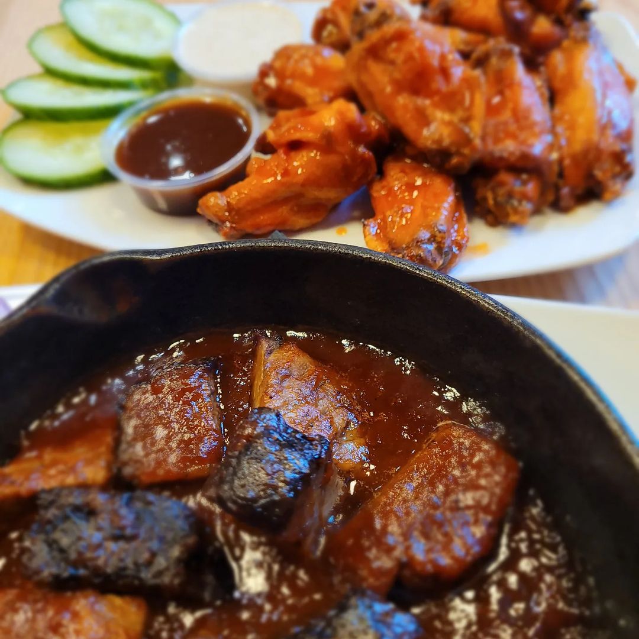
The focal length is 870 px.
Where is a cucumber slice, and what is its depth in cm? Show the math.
Location: (68, 99)
Opposite edges: (3, 94), (151, 94)
Apparent span = 151 − 3 = 148 px
Physical span ≈ 6.8 cm
Depth = focal length × physical span ÷ apparent span = 870 × 6.8 ÷ 148 = 40.0 cm
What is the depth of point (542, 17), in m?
0.38
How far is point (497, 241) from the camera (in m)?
0.34
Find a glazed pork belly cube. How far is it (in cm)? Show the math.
Location: (431, 513)
Opposite edges: (352, 580), (504, 451)
Apparent span = √((504 − 352)² + (580 − 451)²) = 199 px
Physical span ≈ 5.2 cm
Depth = focal length × physical span ÷ apparent span = 870 × 5.2 ÷ 199 = 22.7 cm
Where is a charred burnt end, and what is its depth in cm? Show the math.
Location: (116, 542)
Opposite edges: (28, 532), (210, 555)
Apparent span = √((210 − 28)² + (555 − 532)²) = 183 px
Physical span ≈ 4.7 cm
Depth = focal length × physical span ÷ apparent span = 870 × 4.7 ÷ 183 = 22.3 cm
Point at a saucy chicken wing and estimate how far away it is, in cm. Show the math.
Location: (590, 118)
Opposite edges: (581, 23), (598, 196)
Apparent span = √((598 − 581)² + (196 − 23)²) = 174 px
Physical span ≈ 6.9 cm
Depth = focal length × physical span ÷ apparent span = 870 × 6.9 ÷ 174 = 34.5 cm
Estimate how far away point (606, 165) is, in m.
0.34
